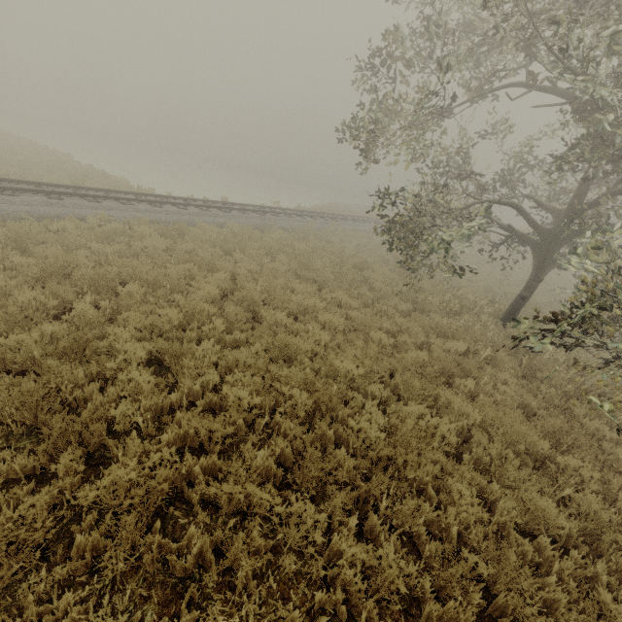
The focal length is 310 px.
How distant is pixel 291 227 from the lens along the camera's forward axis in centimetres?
1852

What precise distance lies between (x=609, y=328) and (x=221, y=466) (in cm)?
576

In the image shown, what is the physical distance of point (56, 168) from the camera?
60.0 feet

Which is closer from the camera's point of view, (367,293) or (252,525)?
(252,525)

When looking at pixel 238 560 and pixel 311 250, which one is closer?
pixel 238 560

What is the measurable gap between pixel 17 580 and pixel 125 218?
12.1m

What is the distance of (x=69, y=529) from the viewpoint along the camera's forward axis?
10.3 ft

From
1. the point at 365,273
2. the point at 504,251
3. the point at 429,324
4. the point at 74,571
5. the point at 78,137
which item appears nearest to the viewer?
the point at 74,571

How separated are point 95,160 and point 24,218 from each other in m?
30.4

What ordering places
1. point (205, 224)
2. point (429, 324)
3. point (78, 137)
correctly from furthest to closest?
1. point (78, 137)
2. point (205, 224)
3. point (429, 324)

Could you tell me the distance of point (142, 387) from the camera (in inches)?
181

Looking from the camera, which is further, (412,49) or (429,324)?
(412,49)

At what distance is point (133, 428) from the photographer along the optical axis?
4.37 meters

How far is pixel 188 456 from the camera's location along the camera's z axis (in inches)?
148

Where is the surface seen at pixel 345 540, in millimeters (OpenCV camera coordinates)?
(392, 2611, 3533)

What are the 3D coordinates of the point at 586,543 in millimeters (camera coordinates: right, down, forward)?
(3852, 3254, 4348)

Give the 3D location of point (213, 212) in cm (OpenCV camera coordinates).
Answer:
(-503, -508, 1603)

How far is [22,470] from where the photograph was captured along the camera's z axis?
346cm

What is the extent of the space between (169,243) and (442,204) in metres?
9.27

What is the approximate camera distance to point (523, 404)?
6969 mm
